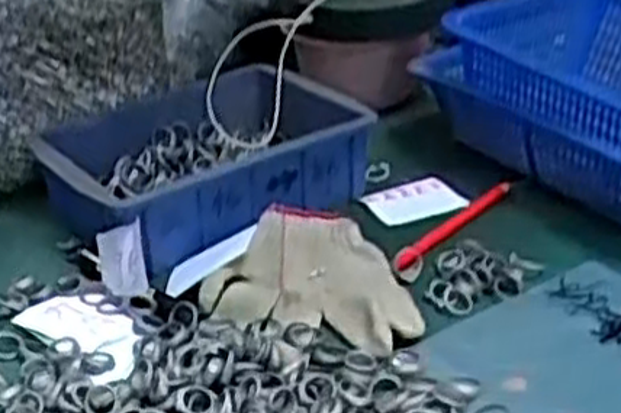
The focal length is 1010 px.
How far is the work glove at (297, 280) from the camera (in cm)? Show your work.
Endpoints: (202, 280), (425, 331)
Physical size ≈ 16.6 cm
Apparent size = √((425 - 202)² + (331 - 280)²) = 229 px
Depth = focal length × physical size / apparent size = 1010 × 16.6 / 229 = 73.2 cm
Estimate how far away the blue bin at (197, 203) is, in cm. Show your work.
Endpoints: (61, 221), (376, 116)
Physical size ≈ 29.3 cm
Apparent size = √((376 - 61)² + (221 - 116)²) = 332 px
Depth = focal length × physical size / apparent size = 1010 × 29.3 / 332 = 89.1 cm
